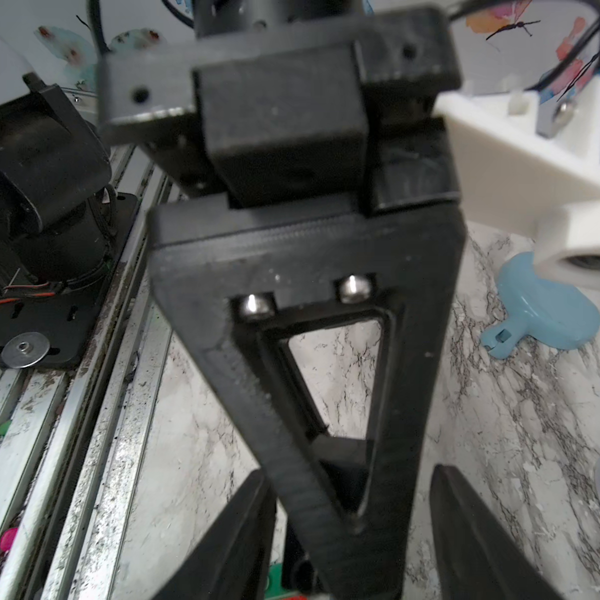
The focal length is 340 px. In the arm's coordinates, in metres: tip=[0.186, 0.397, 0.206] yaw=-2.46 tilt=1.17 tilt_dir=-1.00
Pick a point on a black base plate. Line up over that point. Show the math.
Black base plate: pixel (64, 315)
Where the gripper would land: (278, 552)
Error right in the picture ≈ -0.208 m
Error up in the picture ≈ 0.150 m
Picture right, in the arm's axes = (cos(yaw), sin(yaw)) = (cos(-2.46), sin(-2.46)) = (-0.777, -0.630)
Picture up, in the arm's axes = (-sin(yaw), cos(yaw)) = (0.630, -0.777)
Move = error right · picture right + error up · picture up = -0.208 · (-0.777, -0.630) + 0.150 · (0.630, -0.777) = (0.256, 0.014) m
Target = tip + move = (0.186, 0.397) + (0.256, 0.014) = (0.442, 0.411) m
Length of the move = √(0.256² + 0.014²) = 0.256 m
Lined up to begin with (within 0.02 m)? 0.256 ≥ 0.02, so no
